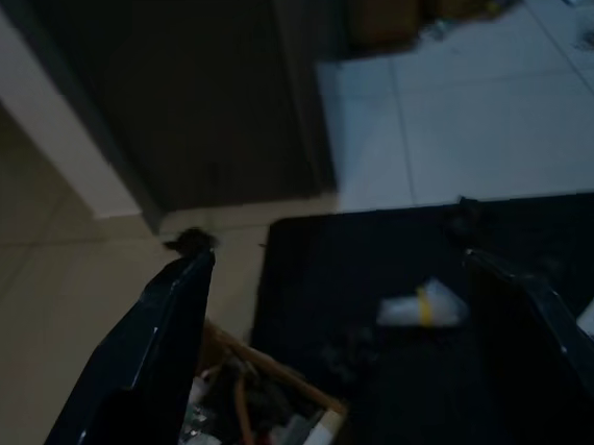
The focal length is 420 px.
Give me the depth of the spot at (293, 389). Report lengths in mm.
550 millimetres
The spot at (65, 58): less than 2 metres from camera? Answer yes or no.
yes
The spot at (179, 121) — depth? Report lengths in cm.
82.2 centimetres
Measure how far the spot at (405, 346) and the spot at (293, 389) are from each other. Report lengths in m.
0.204 metres
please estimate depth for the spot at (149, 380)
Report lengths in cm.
6.9 centimetres
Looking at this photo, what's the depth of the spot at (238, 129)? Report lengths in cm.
82.1 centimetres
